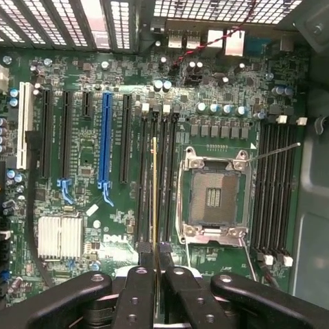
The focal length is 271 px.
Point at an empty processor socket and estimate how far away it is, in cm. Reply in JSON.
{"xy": [212, 199], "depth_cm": 28.5}
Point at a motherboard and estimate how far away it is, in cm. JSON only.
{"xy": [89, 150], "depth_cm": 28.2}
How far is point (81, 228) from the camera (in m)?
0.28
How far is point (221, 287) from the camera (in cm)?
9.7
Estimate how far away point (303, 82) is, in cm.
26.9
